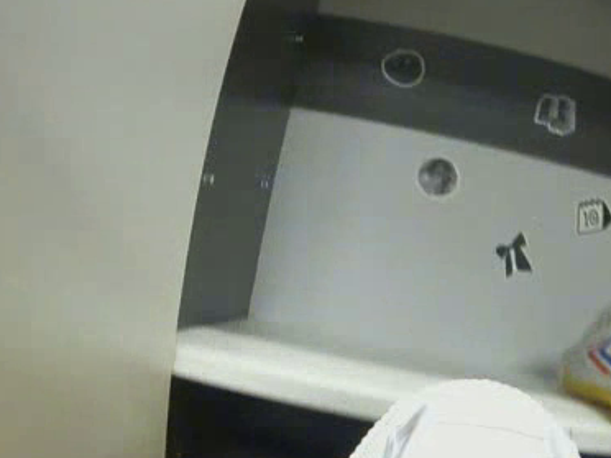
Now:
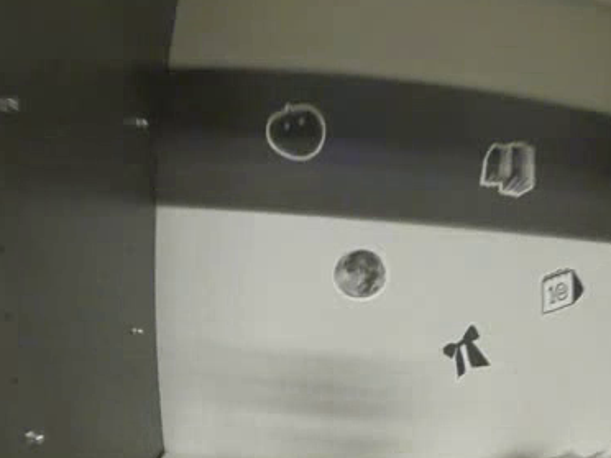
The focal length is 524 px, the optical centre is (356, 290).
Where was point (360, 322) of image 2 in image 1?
[433, 216]
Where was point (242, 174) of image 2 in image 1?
[358, 92]
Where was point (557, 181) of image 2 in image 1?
[594, 129]
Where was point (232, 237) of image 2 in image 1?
[343, 136]
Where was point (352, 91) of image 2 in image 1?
[447, 46]
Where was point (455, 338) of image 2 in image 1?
[506, 242]
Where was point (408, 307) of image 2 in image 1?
[472, 211]
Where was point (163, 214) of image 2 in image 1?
[294, 113]
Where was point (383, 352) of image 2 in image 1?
[448, 244]
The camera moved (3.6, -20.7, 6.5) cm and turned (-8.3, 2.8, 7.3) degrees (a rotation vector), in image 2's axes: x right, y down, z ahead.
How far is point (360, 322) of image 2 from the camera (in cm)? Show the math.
Same point in image 1: (433, 216)
Lens distortion: too large to triangulate
Depth ~ 49.1 cm
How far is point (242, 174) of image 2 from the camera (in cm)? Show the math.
Same point in image 1: (358, 92)
Lens distortion: too large to triangulate
Depth ~ 42.5 cm
